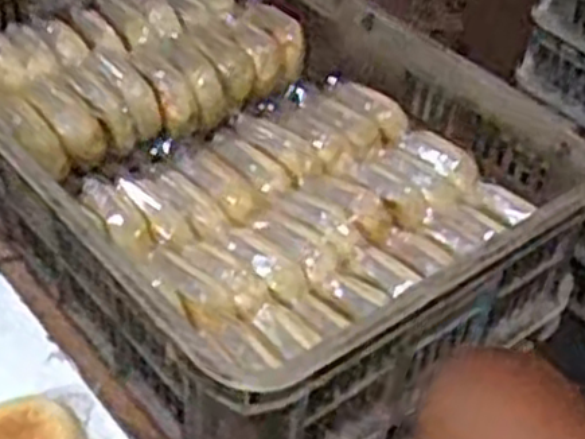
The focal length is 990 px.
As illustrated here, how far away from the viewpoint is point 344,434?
2.539ft

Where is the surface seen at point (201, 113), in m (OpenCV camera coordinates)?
(-0.094, -0.108, 1.011)

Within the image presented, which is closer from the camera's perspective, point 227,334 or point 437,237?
point 227,334

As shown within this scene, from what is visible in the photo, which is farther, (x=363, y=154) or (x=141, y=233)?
(x=363, y=154)

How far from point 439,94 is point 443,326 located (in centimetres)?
32.2

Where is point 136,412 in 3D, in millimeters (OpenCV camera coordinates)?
(-118, 146, 761)

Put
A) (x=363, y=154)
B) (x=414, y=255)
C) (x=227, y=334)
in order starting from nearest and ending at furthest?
(x=227, y=334)
(x=414, y=255)
(x=363, y=154)

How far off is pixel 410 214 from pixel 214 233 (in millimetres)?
173

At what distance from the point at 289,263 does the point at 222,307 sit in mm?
78

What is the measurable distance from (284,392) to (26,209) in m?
0.355

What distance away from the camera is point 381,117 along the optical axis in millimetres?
950

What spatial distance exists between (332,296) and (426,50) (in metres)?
0.296

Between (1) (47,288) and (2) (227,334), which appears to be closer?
(2) (227,334)

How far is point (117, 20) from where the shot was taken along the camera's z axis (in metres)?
1.095

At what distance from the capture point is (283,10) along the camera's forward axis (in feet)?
3.629

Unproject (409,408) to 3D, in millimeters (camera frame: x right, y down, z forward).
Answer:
(91, 146, 786)

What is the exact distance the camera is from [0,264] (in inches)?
34.12

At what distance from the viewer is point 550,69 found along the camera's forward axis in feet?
3.685

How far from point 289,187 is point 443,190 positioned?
13.8 cm

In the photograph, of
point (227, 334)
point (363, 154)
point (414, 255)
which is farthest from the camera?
point (363, 154)

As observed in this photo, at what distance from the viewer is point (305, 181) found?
0.890m

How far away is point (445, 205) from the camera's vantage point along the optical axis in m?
0.883

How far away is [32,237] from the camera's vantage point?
87.3 centimetres
